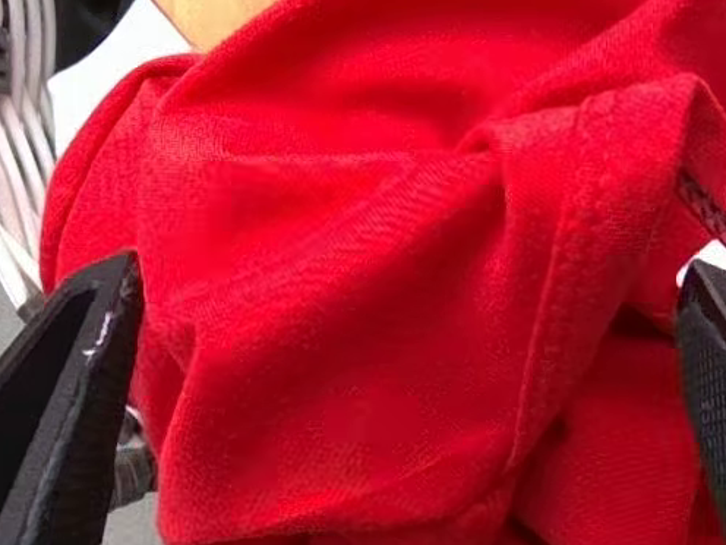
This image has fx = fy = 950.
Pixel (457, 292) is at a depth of 13.7 cm.
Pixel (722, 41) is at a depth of 14.5 cm.
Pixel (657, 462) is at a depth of 15.1 cm.
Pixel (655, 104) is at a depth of 12.9 cm.
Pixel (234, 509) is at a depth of 14.5 cm.
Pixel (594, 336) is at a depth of 13.8 cm.
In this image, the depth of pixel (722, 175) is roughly 13.8 cm.
